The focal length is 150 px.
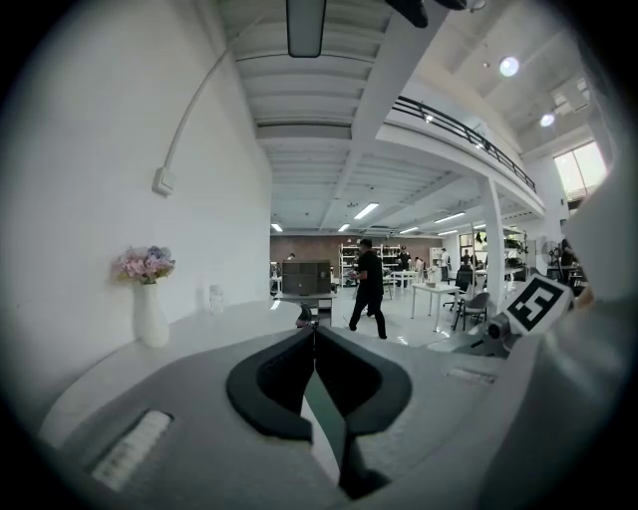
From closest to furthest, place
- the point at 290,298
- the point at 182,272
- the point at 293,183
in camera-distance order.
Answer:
the point at 182,272 < the point at 290,298 < the point at 293,183

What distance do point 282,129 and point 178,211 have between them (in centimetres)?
156.0

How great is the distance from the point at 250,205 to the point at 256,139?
80.4 cm

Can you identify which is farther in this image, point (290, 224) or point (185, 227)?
point (290, 224)

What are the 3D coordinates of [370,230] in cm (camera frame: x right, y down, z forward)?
(168.4, -72.4, 459.3)

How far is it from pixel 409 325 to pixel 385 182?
115.93 inches

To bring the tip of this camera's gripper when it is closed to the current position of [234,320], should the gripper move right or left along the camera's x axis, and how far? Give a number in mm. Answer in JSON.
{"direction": "left", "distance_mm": 410}

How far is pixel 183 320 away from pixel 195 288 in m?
0.188

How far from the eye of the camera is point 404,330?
2.386 m

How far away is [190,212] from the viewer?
628 millimetres

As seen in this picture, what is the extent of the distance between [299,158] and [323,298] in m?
2.284

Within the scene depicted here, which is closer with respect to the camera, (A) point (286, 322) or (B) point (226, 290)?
(A) point (286, 322)

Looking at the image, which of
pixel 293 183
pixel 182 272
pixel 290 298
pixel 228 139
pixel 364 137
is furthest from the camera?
pixel 293 183

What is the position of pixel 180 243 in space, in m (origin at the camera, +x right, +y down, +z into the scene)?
(-0.643, -0.046, 0.569)

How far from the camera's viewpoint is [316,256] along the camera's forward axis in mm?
4731

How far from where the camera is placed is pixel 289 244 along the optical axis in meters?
4.665

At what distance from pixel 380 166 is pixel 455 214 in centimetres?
330.3

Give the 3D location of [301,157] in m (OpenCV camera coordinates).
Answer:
(-0.245, -1.506, 2.132)

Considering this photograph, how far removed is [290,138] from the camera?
1.472m

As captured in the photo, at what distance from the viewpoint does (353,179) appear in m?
2.778

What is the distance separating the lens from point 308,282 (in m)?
2.684

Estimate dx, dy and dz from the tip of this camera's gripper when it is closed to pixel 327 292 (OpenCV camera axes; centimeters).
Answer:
(18.0, 65.8, 257.4)

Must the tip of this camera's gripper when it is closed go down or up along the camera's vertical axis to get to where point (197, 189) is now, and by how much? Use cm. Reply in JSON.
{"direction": "up", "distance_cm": 40.2}

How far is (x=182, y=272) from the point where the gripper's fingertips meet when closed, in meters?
0.803

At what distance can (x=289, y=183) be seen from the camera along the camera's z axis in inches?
115.75

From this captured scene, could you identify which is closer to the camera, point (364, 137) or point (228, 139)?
point (228, 139)

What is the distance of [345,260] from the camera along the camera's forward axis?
15.226 ft
